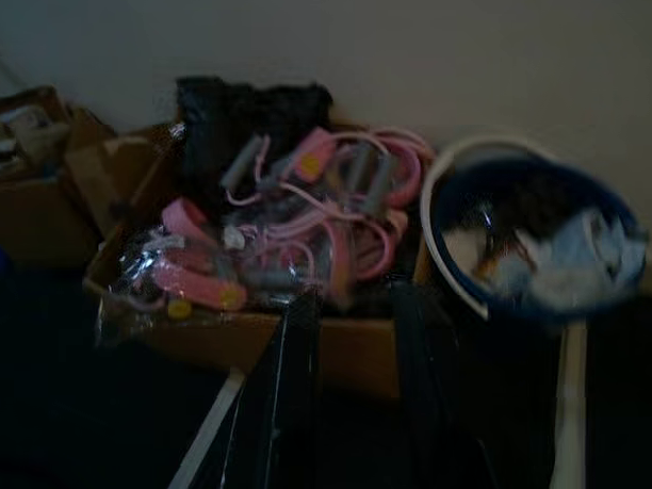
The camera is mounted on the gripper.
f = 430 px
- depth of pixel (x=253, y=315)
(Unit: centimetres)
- 61.0 centimetres
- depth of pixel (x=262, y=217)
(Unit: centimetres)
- 68.1 centimetres
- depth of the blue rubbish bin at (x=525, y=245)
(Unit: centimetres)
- 67.6 centimetres
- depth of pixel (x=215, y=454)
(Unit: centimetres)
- 81.2 centimetres
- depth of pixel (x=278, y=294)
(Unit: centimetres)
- 61.4 centimetres
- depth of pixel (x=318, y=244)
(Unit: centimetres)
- 62.0 centimetres
